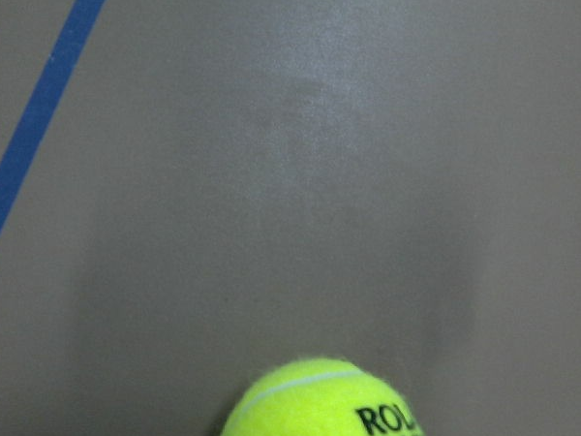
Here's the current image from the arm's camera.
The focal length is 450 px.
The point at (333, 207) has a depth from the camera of 7.3 inches.
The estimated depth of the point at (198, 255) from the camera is 6.8 inches.
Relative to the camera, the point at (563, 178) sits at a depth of 8.2 inches.
